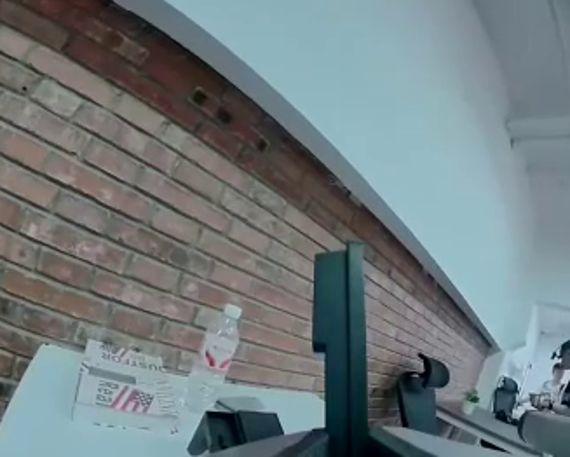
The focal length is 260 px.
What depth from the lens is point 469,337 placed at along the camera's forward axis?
1692mm

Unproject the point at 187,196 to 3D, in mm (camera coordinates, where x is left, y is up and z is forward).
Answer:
(228, 80, 638)

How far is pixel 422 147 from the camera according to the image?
35.73 inches

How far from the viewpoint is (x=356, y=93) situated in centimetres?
72.2

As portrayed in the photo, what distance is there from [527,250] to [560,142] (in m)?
1.471

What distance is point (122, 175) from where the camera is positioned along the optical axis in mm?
565

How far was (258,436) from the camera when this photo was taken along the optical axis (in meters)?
0.292

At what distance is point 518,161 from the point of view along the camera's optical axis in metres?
1.779

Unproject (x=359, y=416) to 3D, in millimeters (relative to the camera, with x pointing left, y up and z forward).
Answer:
(-27, -72, 82)

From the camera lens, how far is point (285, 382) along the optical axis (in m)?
0.760

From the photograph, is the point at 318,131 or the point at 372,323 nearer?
the point at 318,131

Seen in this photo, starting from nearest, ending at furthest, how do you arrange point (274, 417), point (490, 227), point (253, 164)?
point (274, 417) < point (253, 164) < point (490, 227)

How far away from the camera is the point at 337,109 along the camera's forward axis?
0.687m

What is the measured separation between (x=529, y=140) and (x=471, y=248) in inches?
47.35

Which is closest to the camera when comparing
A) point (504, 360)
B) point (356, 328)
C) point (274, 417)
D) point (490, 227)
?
point (356, 328)

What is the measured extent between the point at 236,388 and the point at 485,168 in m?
1.663

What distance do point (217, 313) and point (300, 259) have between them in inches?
11.58

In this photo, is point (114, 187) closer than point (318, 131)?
Yes

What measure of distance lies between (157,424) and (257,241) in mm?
491

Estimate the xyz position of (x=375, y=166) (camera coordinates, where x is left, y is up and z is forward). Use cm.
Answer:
(-26.1, 19.3, 77.0)

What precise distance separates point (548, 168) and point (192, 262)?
3.054 meters

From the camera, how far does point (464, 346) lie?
1.651 meters

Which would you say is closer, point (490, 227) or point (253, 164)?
point (253, 164)
